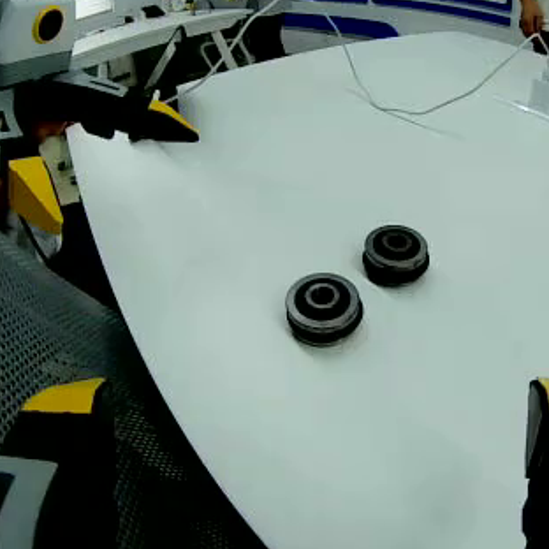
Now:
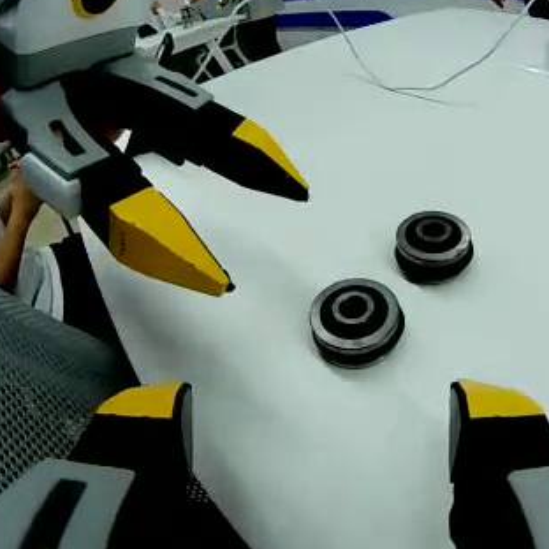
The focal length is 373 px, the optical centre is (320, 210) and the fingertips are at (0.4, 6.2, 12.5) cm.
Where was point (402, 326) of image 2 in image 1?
[361, 315]
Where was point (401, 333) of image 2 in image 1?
[360, 320]
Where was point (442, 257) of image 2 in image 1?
[401, 265]
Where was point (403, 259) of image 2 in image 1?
[368, 262]
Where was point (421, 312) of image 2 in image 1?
[379, 307]
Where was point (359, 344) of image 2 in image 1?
[324, 324]
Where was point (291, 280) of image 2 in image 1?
[270, 268]
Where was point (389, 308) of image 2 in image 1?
[351, 300]
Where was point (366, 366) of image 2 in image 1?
[329, 345]
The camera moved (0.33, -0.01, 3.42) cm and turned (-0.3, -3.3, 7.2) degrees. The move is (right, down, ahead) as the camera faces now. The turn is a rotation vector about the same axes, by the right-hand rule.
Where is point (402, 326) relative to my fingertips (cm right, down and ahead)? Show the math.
Same point in image 1: (361, 315)
Lens distortion: small
With the camera's turn undone = (361, 315) rotated by (0.3, 3.3, -7.2) degrees = (396, 306)
Parallax in y = 306 - 326 = -20 px
Pixels from centre = 306 - 210 = 96 px
Depth = (focal length * move down - pixels from centre * move ahead) / parallax = (373 * (-0.01) - 96 * 3.42) / (-20) = (-3.73 - 328.32) / (-20) = -332.05 / (-20) = 16.6 cm
Right of the camera ≈ 3.8 cm
Down from the camera ≈ 5.4 cm
From the fingertips = (right, down, depth) - fingertips = (3.8, 5.4, 16.6) - (0.4, 6.2, 12.5) = (3.4, -0.8, 4.1) cm
Would the fingertips close on that exact spot? no
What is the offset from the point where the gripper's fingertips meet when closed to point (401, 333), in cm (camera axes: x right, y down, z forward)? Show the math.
Same point in image 1: (360, 320)
Lens distortion: too large to triangulate
Depth ≈ 16.4 cm
Right of the camera ≈ 3.8 cm
Down from the camera ≈ 5.7 cm
From the fingertips = (right, down, depth) - fingertips = (3.8, 5.7, 16.4) - (0.4, 6.2, 12.5) = (3.4, -0.5, 3.9) cm
Would the fingertips close on that exact spot? no
